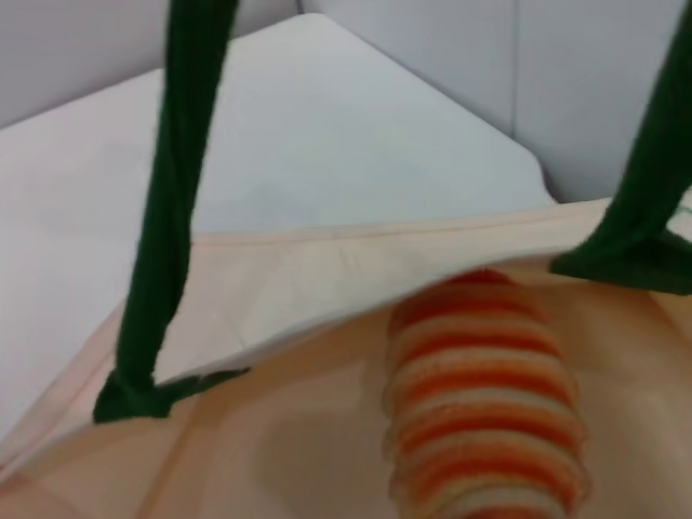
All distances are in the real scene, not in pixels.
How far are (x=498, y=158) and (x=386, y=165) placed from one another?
87 mm

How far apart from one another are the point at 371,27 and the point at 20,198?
371 mm

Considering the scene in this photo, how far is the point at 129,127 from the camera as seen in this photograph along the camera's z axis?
2.101ft

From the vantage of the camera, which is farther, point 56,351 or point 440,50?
point 440,50

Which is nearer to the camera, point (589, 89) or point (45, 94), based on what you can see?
point (589, 89)

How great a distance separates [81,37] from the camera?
0.681 m

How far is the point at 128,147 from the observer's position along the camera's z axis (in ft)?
2.004

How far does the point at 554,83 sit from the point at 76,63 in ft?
1.641

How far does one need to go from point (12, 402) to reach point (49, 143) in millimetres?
329

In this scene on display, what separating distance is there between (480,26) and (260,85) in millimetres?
253

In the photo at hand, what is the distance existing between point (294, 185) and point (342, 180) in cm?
3.8

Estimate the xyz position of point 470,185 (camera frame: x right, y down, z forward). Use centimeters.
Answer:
(8.6, -5.5, 48.0)

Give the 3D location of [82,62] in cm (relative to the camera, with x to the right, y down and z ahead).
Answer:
(-28.5, -20.9, 69.6)

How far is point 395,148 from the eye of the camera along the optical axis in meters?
0.535

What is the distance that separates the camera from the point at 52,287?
18.73 inches

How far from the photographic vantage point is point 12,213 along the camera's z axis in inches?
21.98

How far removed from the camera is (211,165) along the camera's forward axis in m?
0.563

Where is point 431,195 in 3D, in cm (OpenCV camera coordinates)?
(5.8, -4.8, 47.9)

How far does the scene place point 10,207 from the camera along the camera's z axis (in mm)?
567

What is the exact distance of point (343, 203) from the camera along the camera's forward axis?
1.609 ft

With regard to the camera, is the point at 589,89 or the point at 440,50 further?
the point at 440,50
